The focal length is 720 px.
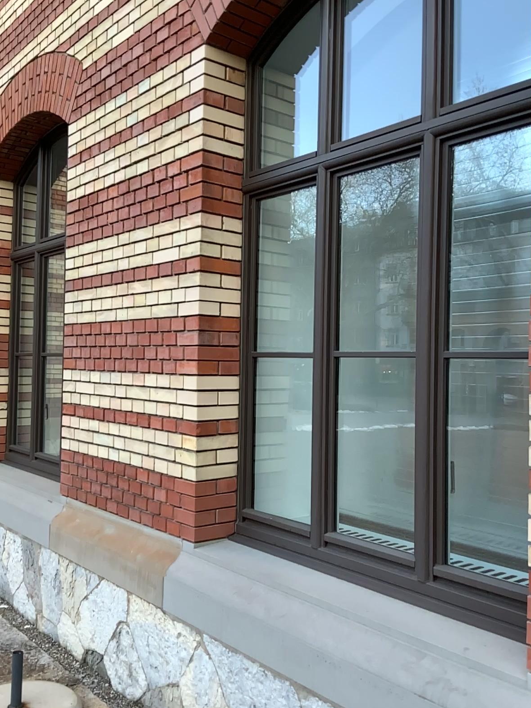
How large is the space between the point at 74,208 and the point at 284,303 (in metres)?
1.79

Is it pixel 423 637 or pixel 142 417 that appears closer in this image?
pixel 423 637

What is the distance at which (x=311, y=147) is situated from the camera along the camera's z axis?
3.67 metres

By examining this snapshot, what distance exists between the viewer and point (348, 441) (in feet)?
9.83

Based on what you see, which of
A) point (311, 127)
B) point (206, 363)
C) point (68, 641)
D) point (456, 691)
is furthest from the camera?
point (68, 641)

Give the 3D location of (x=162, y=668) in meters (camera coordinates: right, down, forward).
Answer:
(-0.47, 1.44, 3.32)

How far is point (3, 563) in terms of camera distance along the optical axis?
491cm

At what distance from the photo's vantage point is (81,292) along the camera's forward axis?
14.8ft

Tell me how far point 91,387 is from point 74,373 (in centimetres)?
30

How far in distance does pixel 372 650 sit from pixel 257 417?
1.66 m

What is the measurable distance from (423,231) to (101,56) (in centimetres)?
266

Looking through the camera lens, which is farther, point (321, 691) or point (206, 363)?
point (206, 363)

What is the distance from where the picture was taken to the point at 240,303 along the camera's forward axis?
347 centimetres

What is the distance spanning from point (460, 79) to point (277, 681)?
234 centimetres

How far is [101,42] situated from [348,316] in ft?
7.71

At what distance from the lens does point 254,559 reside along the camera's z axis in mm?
3112

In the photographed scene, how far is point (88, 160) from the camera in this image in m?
4.46

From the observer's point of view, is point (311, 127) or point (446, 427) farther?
point (311, 127)

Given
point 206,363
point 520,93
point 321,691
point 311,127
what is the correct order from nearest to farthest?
point 520,93, point 321,691, point 206,363, point 311,127

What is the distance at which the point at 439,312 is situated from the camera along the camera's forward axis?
8.43ft

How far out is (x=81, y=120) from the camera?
15.0ft

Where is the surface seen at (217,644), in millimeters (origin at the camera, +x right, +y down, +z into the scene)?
(-204, 1220, 3032)

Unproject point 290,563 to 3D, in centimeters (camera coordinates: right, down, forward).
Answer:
(11, 87, 300)
